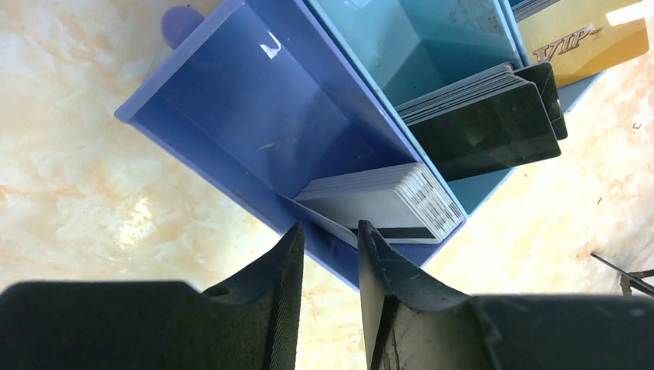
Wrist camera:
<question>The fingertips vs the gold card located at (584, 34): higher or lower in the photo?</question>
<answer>Lower.</answer>
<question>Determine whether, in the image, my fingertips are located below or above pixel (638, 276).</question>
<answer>Above.</answer>
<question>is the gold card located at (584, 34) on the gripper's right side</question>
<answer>Yes.</answer>
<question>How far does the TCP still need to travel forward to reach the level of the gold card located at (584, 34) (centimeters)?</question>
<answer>Approximately 10 cm.</answer>
